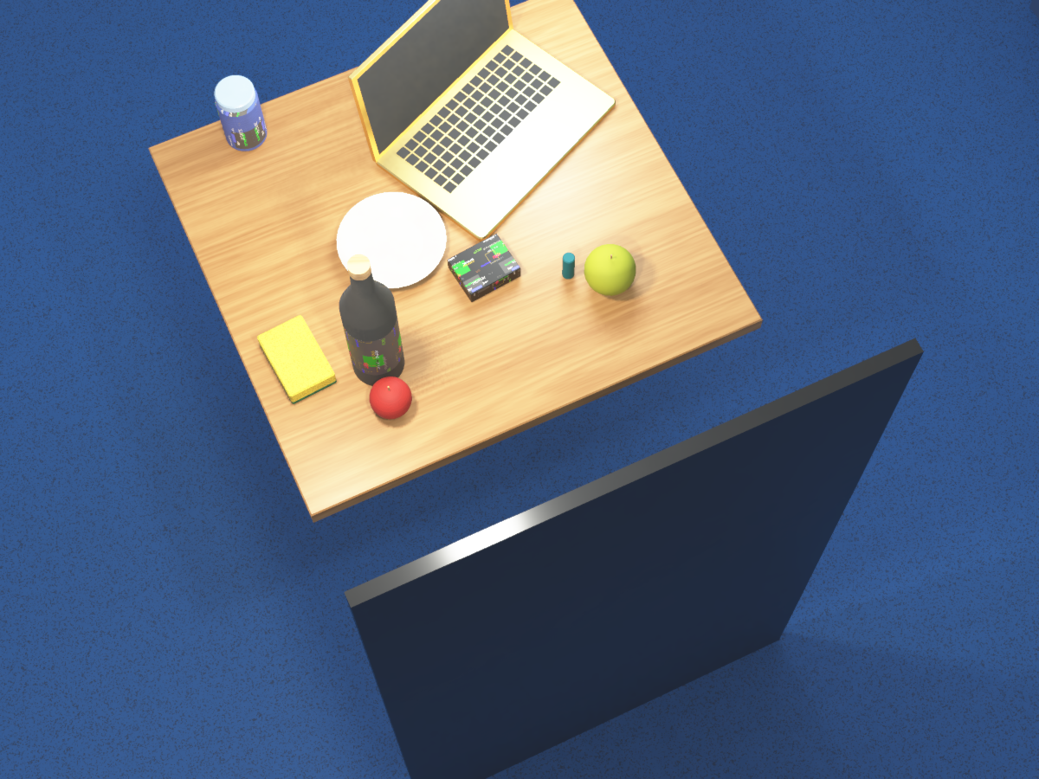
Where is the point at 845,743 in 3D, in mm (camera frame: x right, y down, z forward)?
(600, 653, 3044)

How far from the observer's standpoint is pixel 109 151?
11.739ft

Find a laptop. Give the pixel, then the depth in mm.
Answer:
(471,111), 2570 mm

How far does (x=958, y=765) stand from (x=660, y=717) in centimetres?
55.0

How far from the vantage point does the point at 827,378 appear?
195.0 centimetres

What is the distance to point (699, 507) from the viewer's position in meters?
2.112

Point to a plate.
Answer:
[393, 237]

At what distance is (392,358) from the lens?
2.332 meters

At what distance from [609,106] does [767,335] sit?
3.123 ft

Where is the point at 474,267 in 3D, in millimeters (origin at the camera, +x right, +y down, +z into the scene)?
(-67, -181, 2442)

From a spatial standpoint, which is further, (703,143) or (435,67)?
(703,143)

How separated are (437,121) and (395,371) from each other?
43.6 centimetres

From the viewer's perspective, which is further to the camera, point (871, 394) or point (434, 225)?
point (434, 225)

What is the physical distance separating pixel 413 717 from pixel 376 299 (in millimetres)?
625

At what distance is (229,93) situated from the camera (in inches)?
96.72

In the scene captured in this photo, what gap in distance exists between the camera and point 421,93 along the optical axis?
2526 millimetres

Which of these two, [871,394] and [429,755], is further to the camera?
[429,755]

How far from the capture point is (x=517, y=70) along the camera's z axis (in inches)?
102.31

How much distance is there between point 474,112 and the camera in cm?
256.8
